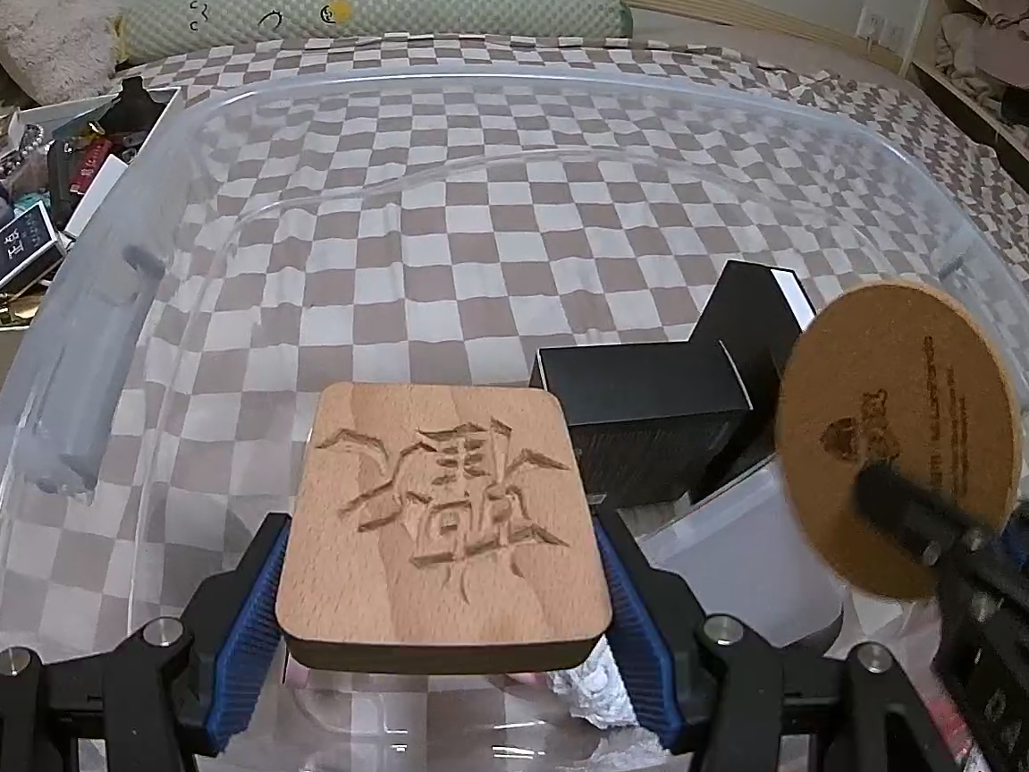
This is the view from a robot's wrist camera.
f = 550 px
When adding a border on one side to centre the cork coaster located at (891, 376), which side gets the border, left or right? Answer: right
Would cropping away the left half of this picture keep the part of the fluffy cushion located at (42, 0) in view? Answer: no
